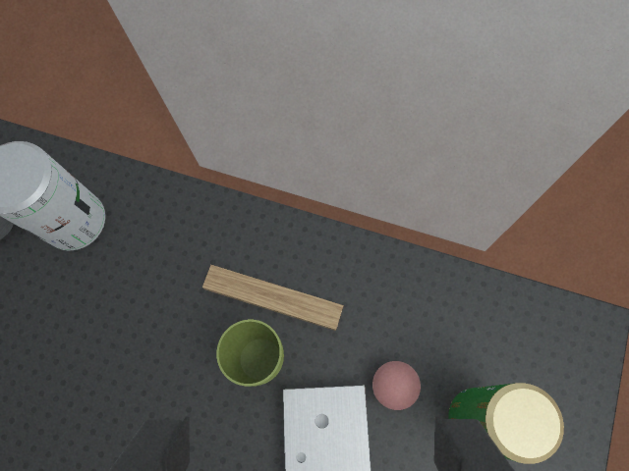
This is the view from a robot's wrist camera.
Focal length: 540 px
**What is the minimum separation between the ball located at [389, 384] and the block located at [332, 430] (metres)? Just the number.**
0.008

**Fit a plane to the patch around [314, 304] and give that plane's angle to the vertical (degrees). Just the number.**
90

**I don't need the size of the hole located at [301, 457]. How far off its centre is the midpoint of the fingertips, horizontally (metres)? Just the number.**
0.041

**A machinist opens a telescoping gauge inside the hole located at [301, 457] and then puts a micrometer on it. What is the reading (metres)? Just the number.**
0.009

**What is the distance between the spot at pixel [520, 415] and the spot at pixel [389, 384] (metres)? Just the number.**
0.124

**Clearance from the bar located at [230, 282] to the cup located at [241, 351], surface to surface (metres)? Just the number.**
0.025

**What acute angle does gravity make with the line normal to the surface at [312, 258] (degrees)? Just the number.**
0

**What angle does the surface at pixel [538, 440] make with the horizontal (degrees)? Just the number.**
0

